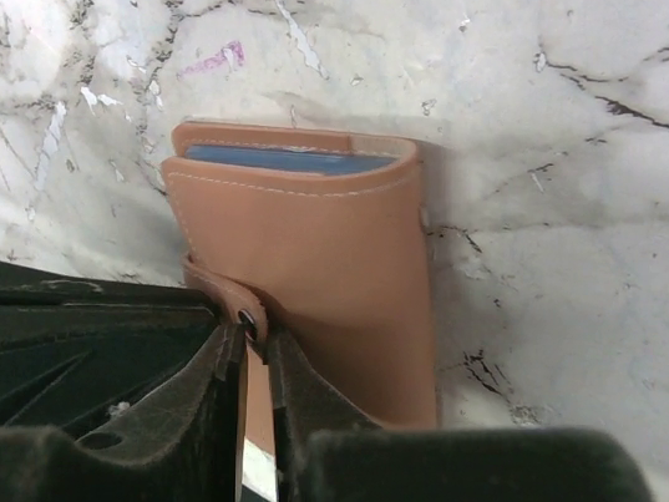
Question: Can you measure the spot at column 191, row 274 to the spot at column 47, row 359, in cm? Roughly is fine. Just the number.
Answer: 5

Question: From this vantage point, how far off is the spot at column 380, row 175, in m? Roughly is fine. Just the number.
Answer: 0.11

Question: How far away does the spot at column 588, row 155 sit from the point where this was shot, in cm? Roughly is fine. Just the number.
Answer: 10

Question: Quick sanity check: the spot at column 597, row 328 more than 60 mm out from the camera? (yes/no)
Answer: yes

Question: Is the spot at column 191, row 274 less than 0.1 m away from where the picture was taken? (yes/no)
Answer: no

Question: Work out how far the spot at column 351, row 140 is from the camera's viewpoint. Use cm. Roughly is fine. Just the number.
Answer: 12

